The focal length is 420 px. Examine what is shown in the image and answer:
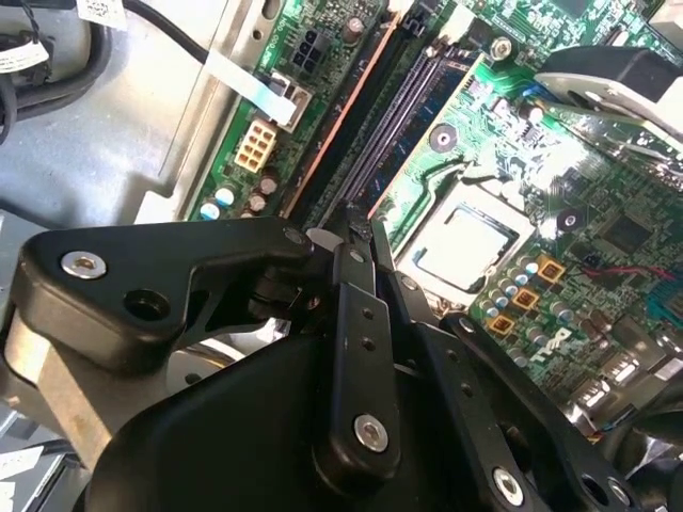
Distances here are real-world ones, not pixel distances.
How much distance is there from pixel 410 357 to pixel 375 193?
0.098 metres

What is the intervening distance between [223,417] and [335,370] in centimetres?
2.0

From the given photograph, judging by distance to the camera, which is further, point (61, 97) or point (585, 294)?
point (585, 294)

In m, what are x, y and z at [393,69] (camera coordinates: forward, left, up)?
(0.159, -0.020, 0.070)

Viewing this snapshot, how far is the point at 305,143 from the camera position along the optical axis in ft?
0.571

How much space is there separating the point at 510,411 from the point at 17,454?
0.133 metres

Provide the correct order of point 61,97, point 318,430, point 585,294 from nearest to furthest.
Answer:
point 318,430, point 61,97, point 585,294

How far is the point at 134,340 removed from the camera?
0.212 ft

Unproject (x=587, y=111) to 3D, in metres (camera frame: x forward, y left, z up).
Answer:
(0.133, -0.079, 0.046)

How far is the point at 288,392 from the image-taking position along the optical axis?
7.3 cm

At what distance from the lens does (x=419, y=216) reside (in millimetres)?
193

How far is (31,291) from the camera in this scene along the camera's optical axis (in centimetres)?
6.5

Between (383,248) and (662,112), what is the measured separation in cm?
8.6

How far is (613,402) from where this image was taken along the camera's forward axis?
0.783 feet

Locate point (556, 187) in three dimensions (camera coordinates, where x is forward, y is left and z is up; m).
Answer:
(0.191, -0.098, 0.031)

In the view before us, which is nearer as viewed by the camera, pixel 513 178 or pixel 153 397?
pixel 153 397

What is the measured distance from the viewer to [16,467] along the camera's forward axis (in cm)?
11.8

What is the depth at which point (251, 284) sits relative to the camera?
0.102 meters

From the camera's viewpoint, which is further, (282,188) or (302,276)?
(282,188)

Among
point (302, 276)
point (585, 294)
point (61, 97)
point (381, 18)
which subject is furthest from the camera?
point (585, 294)

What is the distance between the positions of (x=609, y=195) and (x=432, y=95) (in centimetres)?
9.9

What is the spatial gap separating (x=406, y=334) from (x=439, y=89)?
0.349ft

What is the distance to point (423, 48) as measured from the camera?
0.157 meters
